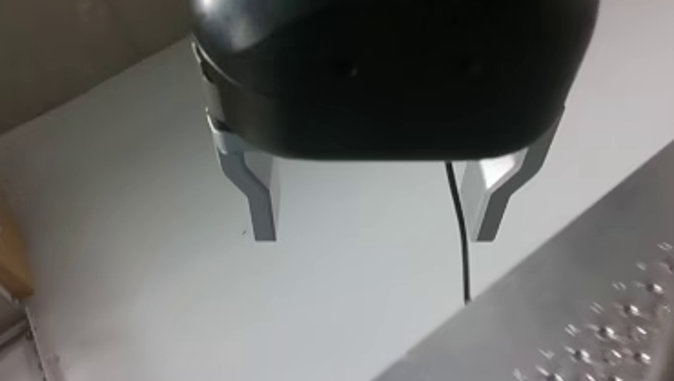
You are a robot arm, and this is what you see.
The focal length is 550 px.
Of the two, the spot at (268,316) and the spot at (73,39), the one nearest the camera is the spot at (268,316).
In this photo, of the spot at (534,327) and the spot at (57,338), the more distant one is the spot at (57,338).
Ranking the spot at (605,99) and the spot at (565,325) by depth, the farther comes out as the spot at (605,99).
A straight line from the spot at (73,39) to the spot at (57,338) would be 4.0 ft long.
